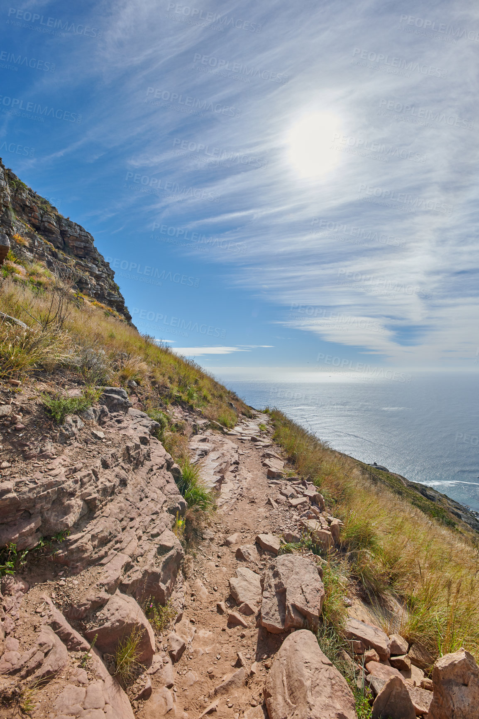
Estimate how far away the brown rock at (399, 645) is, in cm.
321.9
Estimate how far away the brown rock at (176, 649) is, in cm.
329.9
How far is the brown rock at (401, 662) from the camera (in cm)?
307.8
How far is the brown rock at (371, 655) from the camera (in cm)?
303.7
